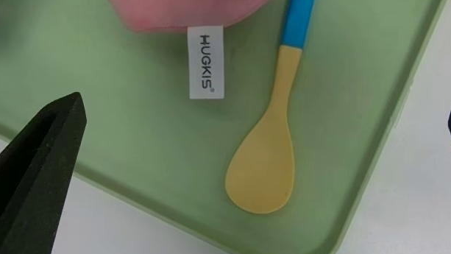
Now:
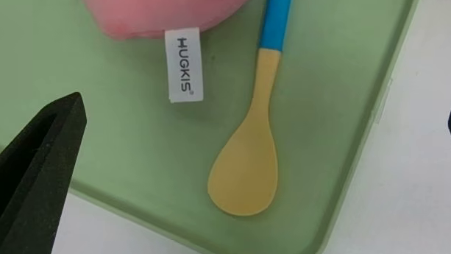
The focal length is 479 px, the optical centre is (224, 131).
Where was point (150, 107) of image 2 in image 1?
[167, 98]
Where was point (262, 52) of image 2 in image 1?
[283, 49]
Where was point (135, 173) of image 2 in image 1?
[151, 165]
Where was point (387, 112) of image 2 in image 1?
[406, 114]
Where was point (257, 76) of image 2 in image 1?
[278, 73]
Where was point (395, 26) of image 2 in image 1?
[419, 27]
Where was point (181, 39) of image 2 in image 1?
[204, 36]
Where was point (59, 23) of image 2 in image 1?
[75, 7]
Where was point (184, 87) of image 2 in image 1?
[204, 85]
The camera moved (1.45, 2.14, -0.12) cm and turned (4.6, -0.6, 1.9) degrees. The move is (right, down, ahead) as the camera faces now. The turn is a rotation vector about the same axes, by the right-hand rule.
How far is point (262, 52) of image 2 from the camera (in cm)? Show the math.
Match in image 1: (283, 49)
Lens distortion: small
Corrected for the turn = (283, 49) rotated by (-4.6, 0.6, -1.9) degrees = (285, 86)
Parallax in y = 86 - 52 = 34 px
Pixels from centre = 86 - 131 = -45 px
Depth = (focal length * move down - pixels from centre * move ahead) / parallax = (479 * 2.14 - (-45) * (-0.12)) / 34 = (1025.06 - 5.4) / 34 = 1019.66 / 34 = 30.0 cm
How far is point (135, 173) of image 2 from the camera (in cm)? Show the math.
Match in image 1: (151, 165)
Lens distortion: small
Corrected for the turn = (151, 165) rotated by (-4.6, 0.6, -1.9) degrees = (157, 206)
Parallax in y = 206 - 173 = 33 px
Pixels from centre = 206 - 131 = 75 px
Depth = (focal length * move down - pixels from centre * move ahead) / parallax = (479 * 2.14 - 75 * (-0.12)) / 33 = (1025.06 - (-9)) / 33 = 1034.06 / 33 = 31.3 cm
